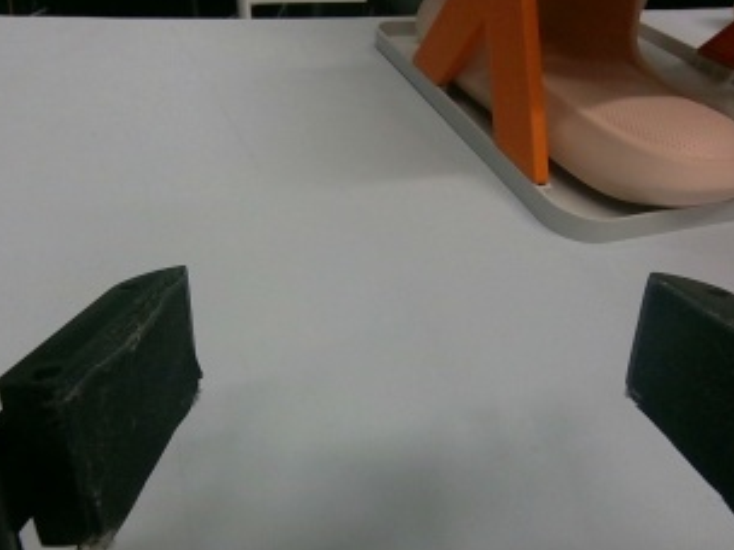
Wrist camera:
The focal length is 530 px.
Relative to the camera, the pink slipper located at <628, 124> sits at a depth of 226 mm.
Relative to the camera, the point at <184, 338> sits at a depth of 91 mm.
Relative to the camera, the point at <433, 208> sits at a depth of 234 mm.
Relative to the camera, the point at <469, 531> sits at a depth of 130 mm.
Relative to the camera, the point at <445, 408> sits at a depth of 157 mm.
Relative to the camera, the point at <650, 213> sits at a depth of 224 mm.
